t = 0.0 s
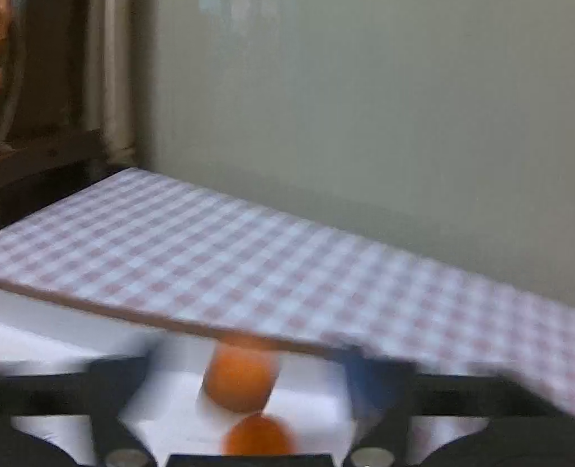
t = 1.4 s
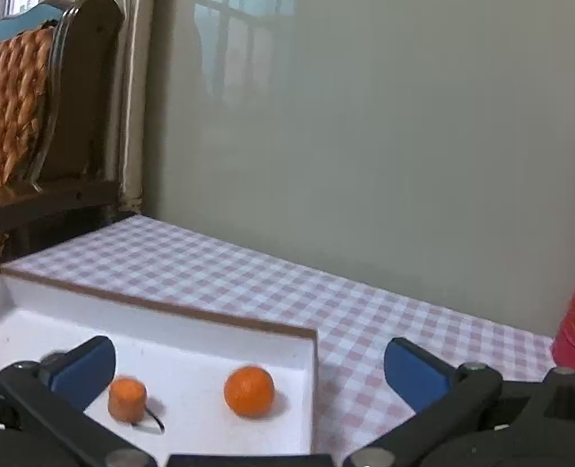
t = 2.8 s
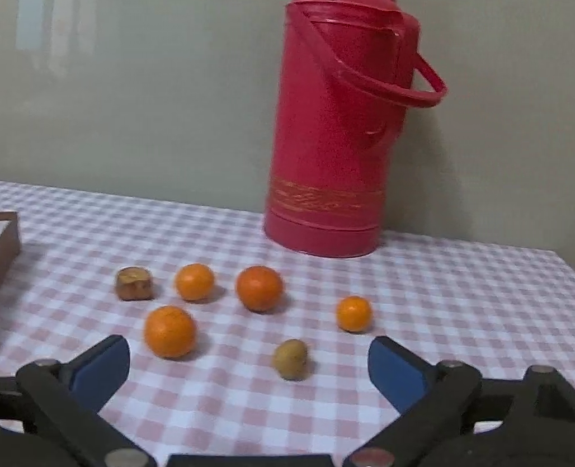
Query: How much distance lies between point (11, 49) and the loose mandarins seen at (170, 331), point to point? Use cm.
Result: 64.3 centimetres
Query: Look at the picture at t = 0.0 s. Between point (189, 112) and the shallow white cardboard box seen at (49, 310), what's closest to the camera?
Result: the shallow white cardboard box seen at (49, 310)
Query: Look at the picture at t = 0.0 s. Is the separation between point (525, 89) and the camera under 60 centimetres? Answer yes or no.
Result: yes
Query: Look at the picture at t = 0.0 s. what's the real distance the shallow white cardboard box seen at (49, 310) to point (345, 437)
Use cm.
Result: 21.1 centimetres
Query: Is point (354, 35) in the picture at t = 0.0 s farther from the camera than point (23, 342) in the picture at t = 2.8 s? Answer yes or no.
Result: yes
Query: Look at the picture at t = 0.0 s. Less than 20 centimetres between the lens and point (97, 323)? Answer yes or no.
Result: no
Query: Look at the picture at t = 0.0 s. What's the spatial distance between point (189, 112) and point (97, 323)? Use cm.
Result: 39.5 centimetres
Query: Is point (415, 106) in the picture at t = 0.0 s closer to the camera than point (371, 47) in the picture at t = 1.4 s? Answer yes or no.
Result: yes
